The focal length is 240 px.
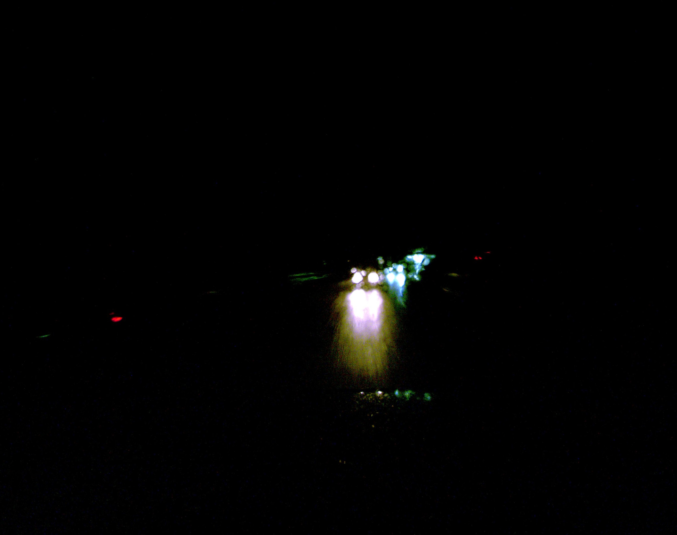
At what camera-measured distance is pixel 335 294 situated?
13859 mm

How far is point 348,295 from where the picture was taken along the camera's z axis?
1353cm

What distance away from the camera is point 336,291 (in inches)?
608

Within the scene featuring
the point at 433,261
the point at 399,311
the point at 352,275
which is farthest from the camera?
the point at 433,261

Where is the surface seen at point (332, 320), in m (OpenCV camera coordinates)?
(-0.25, 1.61, 7.64)

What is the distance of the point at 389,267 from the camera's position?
205 feet

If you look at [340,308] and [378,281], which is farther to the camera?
[378,281]

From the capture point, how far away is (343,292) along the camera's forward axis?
15258 millimetres

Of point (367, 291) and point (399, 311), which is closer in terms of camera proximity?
point (399, 311)

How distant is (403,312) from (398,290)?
265 inches

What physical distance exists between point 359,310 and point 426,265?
40.8 meters

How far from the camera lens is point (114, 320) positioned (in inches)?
231

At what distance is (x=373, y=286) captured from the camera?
18.0 meters

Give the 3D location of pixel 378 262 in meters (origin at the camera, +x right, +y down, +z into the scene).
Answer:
(12.10, -2.47, 75.16)

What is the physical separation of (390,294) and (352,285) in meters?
6.62

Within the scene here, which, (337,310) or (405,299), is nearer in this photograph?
(337,310)

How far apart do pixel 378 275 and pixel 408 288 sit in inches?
133

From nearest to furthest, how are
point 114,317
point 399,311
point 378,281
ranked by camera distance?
point 114,317 < point 399,311 < point 378,281

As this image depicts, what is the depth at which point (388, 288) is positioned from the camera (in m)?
16.3

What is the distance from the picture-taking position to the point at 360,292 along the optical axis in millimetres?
14278

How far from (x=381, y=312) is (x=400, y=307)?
4.30 feet

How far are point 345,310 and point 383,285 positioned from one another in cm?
989

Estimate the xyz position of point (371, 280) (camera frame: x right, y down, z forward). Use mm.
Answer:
(2406, 818, 18129)
